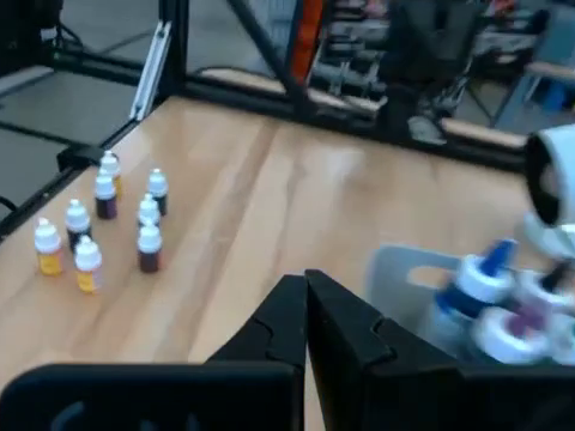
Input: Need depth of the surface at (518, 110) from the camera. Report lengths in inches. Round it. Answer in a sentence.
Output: Relative to the camera, the surface at (518, 110) sits at a depth of 85 in.
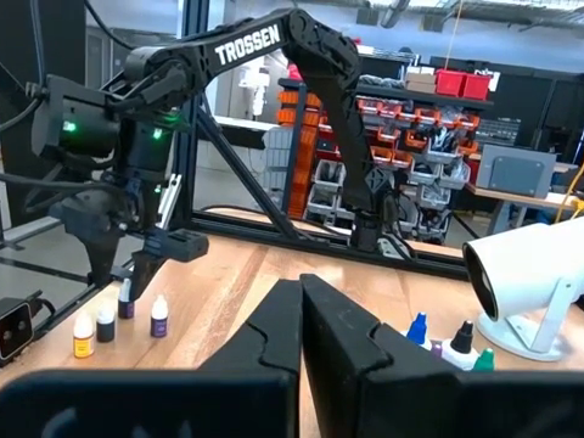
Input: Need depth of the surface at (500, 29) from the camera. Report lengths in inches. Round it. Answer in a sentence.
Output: Relative to the camera, the surface at (500, 29) sits at a depth of 155 in.
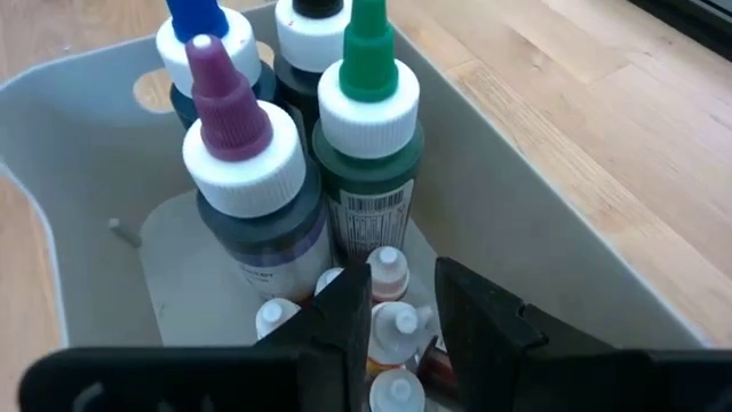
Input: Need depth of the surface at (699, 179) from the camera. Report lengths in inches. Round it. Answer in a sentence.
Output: Relative to the camera, the surface at (699, 179) sits at a depth of 7 in.
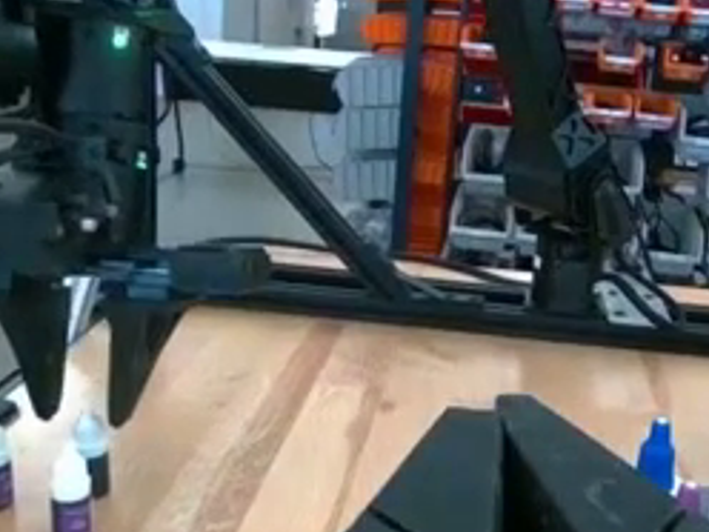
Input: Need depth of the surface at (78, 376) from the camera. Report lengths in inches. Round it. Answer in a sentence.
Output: Relative to the camera, the surface at (78, 376) sits at a depth of 25 in.
